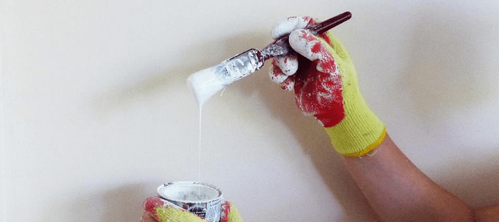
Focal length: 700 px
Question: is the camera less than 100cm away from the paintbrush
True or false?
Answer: True.

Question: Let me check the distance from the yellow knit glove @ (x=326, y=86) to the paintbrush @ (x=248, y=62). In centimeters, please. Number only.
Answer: 10.5

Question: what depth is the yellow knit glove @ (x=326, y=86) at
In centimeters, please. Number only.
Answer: 85.8

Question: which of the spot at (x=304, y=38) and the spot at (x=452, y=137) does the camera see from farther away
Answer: spot at (x=452, y=137)

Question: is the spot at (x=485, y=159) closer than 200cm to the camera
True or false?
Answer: True.

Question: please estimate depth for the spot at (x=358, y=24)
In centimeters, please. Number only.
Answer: 97.2

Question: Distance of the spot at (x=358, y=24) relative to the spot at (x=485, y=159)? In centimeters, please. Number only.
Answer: 27.0

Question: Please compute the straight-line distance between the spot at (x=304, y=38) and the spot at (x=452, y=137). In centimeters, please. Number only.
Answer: 30.5

